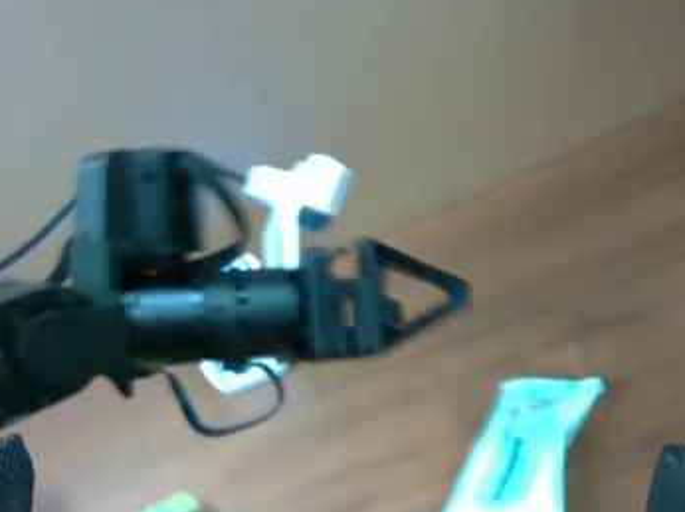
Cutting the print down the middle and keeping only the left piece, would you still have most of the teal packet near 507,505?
no
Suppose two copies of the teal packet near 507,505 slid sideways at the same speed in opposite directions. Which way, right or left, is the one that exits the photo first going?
right
